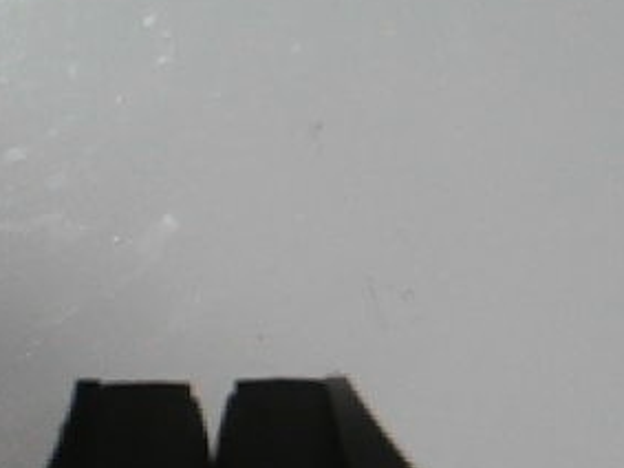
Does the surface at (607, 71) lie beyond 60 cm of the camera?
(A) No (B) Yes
(A) No
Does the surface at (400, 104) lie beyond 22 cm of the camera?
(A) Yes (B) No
(A) Yes
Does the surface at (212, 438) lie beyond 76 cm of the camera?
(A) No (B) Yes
(A) No
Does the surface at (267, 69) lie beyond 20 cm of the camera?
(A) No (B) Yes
(B) Yes
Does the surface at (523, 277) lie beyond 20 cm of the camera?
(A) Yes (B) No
(A) Yes
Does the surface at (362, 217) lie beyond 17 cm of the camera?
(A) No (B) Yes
(B) Yes
